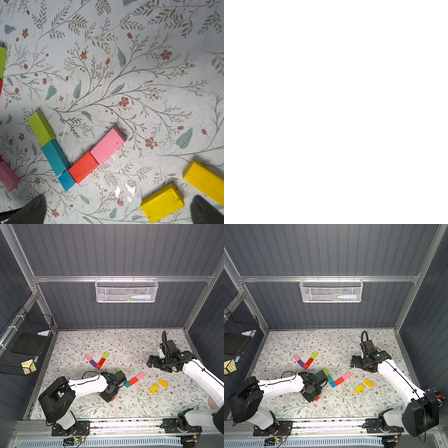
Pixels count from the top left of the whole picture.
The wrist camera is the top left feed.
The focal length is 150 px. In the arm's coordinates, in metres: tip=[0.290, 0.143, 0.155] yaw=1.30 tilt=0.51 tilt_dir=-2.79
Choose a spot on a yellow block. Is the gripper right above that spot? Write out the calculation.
Yellow block: pixel (162, 203)
Spot straight below the gripper: (149, 148)
Gap right in the picture: about 0.023 m
Gap up in the picture: about -0.075 m
Picture right, in the arm's axes = (cos(yaw), sin(yaw)) = (cos(1.30), sin(1.30)) = (0.267, 0.964)
Picture up, in the arm's axes = (-sin(yaw), cos(yaw)) = (-0.964, 0.267)
Move = gap right * picture right + gap up * picture up = 0.023 * (0.267, 0.964) + (-0.075) * (-0.964, 0.267) = (0.078, 0.002) m
Target = tip + move = (0.290, 0.143) + (0.078, 0.002) = (0.368, 0.145) m
Length of the move = sqrt(0.078^2 + 0.002^2) = 0.078 m
Lined up (within 0.02 m)? 0.078 >= 0.02, so no
